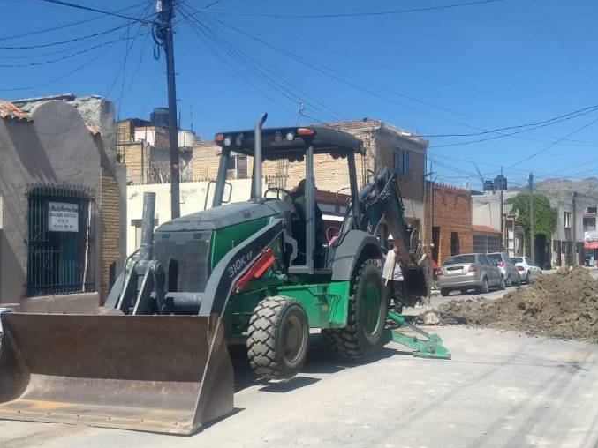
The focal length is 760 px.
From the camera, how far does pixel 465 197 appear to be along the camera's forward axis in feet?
128

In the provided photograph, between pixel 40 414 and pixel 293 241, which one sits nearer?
pixel 40 414

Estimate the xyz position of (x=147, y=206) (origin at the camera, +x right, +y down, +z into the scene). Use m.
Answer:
(-1.61, -0.18, 8.17)

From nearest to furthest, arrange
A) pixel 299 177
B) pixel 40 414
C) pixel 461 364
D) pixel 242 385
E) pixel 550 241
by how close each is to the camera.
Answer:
pixel 40 414 < pixel 242 385 < pixel 461 364 < pixel 299 177 < pixel 550 241

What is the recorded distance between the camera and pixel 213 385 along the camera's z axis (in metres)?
6.89

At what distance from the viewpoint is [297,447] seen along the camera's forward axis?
248 inches

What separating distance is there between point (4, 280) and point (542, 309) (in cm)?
1012

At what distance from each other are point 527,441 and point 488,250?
40.1 m

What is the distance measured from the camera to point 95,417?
22.7 feet

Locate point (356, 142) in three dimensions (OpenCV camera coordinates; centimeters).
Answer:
(83, -117, 1082)

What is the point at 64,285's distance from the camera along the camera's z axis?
14781 millimetres

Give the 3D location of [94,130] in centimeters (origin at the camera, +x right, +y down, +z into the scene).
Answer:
(-414, -189, 1561)

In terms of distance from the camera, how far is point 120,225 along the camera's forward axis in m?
16.2

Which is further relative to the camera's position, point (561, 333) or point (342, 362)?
point (561, 333)

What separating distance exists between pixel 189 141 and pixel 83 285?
70.5ft

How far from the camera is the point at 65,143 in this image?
582 inches

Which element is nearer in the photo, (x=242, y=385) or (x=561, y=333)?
(x=242, y=385)

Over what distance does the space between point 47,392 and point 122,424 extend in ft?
4.35

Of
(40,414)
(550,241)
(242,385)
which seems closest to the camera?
(40,414)

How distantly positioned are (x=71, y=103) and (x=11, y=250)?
4325 millimetres

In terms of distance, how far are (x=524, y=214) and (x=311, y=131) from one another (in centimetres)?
4585

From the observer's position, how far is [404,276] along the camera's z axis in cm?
1260

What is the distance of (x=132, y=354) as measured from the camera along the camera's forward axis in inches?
288
